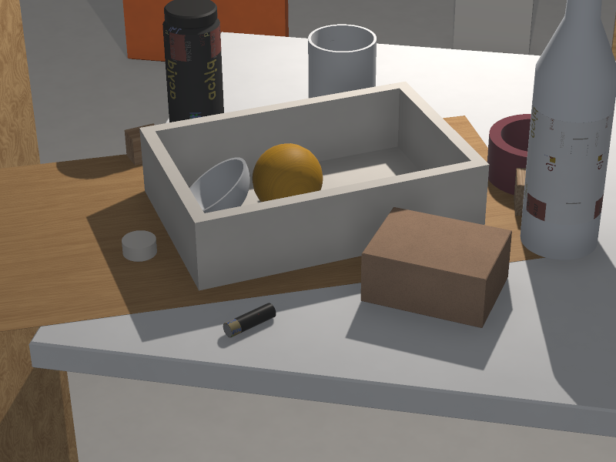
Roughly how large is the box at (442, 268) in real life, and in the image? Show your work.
Actual size ≈ 14.1 cm
Edge pixels: (362, 252), (505, 281)
Size in pixels = √((505 - 362)² + (281 - 252)²) = 146 px
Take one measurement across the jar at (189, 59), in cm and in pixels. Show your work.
Actual size ≈ 6.1 cm
Edge pixels: (165, 61), (221, 58)
Size in pixels = √((221 - 165)² + (61 - 58)²) = 56 px
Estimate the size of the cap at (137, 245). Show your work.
Actual size ≈ 3.2 cm
Edge pixels: (123, 247), (156, 244)
Size in pixels = √((156 - 123)² + (247 - 244)²) = 33 px
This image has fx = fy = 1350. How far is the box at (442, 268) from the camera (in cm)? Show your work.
Depth = focal length × actual size / size in pixels = 1350 × 14.1 / 146 = 130.4 cm
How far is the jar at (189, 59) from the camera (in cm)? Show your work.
Depth = focal length × actual size / size in pixels = 1350 × 6.1 / 56 = 147.1 cm
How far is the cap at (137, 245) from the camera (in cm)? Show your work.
Depth = focal length × actual size / size in pixels = 1350 × 3.2 / 33 = 130.9 cm
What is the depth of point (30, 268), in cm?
131.2
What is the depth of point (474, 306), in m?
1.21
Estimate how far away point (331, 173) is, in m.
1.46
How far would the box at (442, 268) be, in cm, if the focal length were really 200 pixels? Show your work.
Depth = focal length × actual size / size in pixels = 200 × 14.1 / 146 = 19.3 cm
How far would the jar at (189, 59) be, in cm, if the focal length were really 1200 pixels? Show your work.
Depth = focal length × actual size / size in pixels = 1200 × 6.1 / 56 = 130.7 cm
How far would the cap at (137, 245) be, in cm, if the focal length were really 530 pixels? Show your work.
Depth = focal length × actual size / size in pixels = 530 × 3.2 / 33 = 51.4 cm
